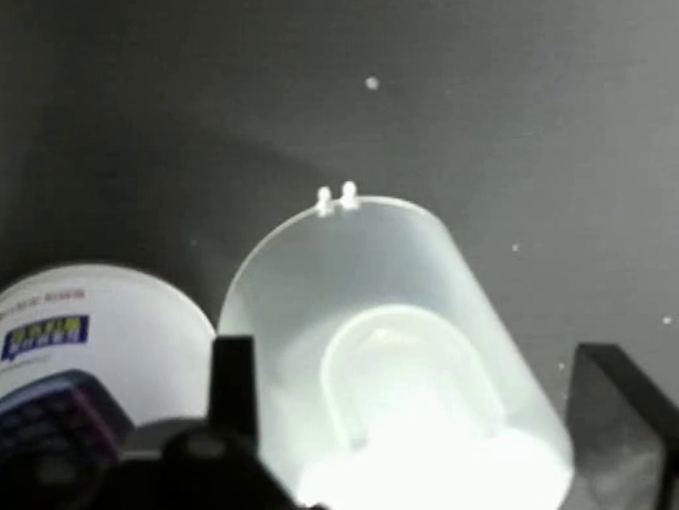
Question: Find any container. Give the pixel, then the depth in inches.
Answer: (99, 334), 7.4 in

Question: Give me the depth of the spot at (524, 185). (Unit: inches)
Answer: 8.6 in

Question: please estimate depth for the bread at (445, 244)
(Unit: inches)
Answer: can't see any bread

